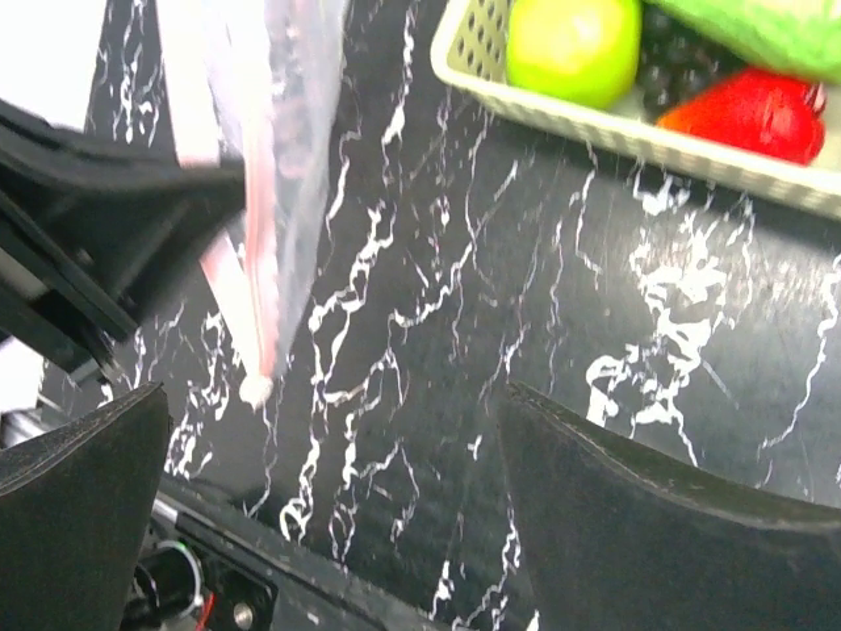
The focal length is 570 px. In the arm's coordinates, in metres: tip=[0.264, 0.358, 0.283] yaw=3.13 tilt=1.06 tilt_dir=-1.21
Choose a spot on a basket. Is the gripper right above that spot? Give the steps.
Basket: at (827, 187)
Where the gripper would land: (547, 375)
Gap right in the image ≈ 0.134 m
Gap up in the image ≈ 0.082 m
Image right, in the arm's axes = (cos(yaw), sin(yaw)) = (cos(3.13), sin(3.13)) = (-1.000, 0.012)
Image up, in the arm's axes = (-sin(yaw), cos(yaw)) = (-0.012, -1.000)
Move = gap right × image right + gap up × image up = 0.134 × (-1.000, 0.012) + 0.082 × (-0.012, -1.000) = (-0.135, -0.080) m
Goal = tip + move = (0.264, 0.358) + (-0.135, -0.080) = (0.129, 0.278) m
Distance to move = √((-0.135)² + (-0.080)²) = 0.157 m
Lined up (within 0.02 m)? 0.157 ≥ 0.02, so no
